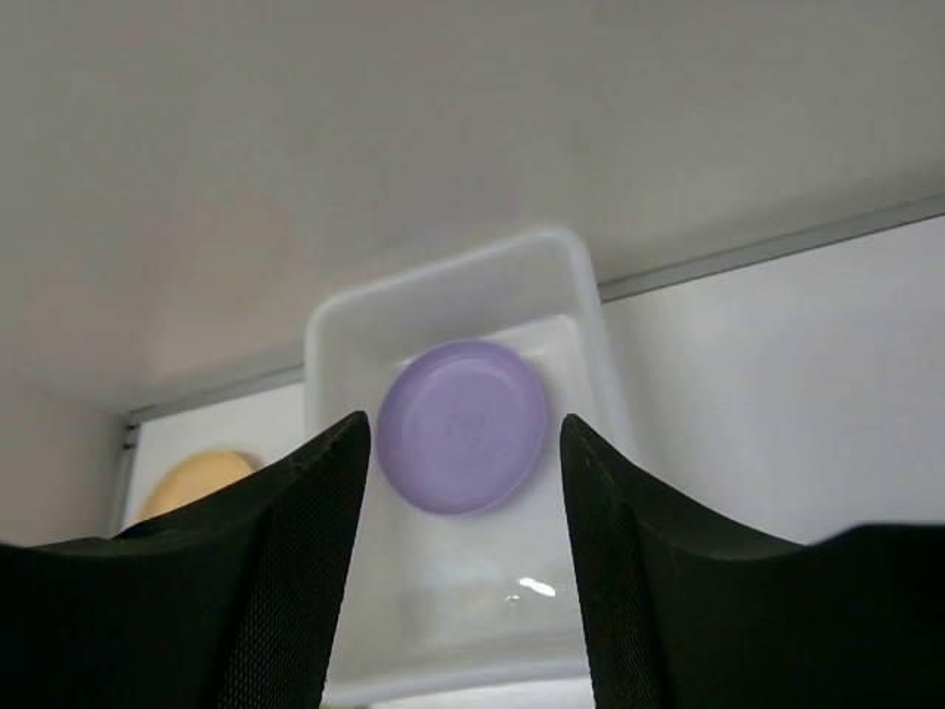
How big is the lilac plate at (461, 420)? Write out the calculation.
Real size ≈ 19.2 cm
Opposite edges: (461, 341), (461, 513)
Size in the image = 513 - 341 = 172 px
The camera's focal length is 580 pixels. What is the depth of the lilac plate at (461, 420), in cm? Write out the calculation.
Distance = focal length × real size / size in the image = 580 × 19.2 / 172 = 64.7 cm
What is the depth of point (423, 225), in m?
0.553
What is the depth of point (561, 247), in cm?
56.2
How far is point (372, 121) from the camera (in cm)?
44.0
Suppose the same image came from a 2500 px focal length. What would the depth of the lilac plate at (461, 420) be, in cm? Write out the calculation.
Distance = focal length × real size / size in the image = 2500 × 19.2 / 172 = 279.1 cm
